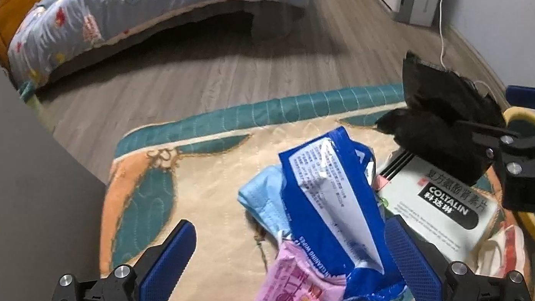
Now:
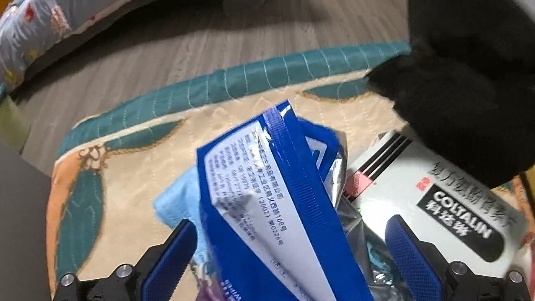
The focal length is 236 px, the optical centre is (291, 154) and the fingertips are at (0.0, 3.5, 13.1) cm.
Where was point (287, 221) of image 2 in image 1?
[346, 193]
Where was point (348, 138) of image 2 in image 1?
[374, 152]
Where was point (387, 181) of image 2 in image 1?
[398, 181]
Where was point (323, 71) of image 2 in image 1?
[353, 106]
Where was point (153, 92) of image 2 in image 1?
[220, 111]
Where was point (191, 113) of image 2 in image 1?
[256, 130]
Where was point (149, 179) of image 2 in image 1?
[221, 177]
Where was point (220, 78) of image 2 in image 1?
[277, 105]
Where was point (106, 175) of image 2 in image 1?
[177, 173]
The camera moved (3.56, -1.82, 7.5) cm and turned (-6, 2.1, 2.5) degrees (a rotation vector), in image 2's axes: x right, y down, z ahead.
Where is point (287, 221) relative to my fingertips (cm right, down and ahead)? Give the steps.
Match in image 1: (346, 193)
Lens distortion: small
With the camera's turn undone = (346, 193) rotated by (6, -2.1, -2.5) degrees = (337, 166)
Shift in y = 166 - 221 = -55 px
Pixels from centre = 166 - 154 = 12 px
Depth = (focal length · move down - pixels from centre · move ahead) / shift = (236 · (-1.82) - 12 · 7.5) / (-55) = (-429.52 - 90) / (-55) = -519.52 / (-55) = 9.4 cm
Right of the camera = (x - centre x) · depth / focal length = (287 - 291) · 9.4 / 236 = -0.2 cm
Down from the camera = (y - centre y) · depth / focal length = (221 - 154) · 9.4 / 236 = 2.7 cm
Offset = (right, down, depth) - fingertips = (-0.2, 2.7, 9.4) - (0.0, 3.5, 13.1) = (-0.2, -0.8, -3.7) cm
Is that point where the fingertips would close? maybe
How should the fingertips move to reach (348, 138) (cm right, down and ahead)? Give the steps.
Match in image 1: (374, 152)
Lens distortion: too large to triangulate
Depth ≈ 18.4 cm
Right of the camera = (x - centre x) · depth / focal length = (348 - 291) · 18.4 / 236 = 4.4 cm
Down from the camera = (y - centre y) · depth / focal length = (138 - 154) · 18.4 / 236 = -1.2 cm
Offset = (right, down, depth) - fingertips = (4.4, -1.2, 18.4) - (0.0, 3.5, 13.1) = (4.4, -4.7, 5.3) cm
Is that point where the fingertips would close? no
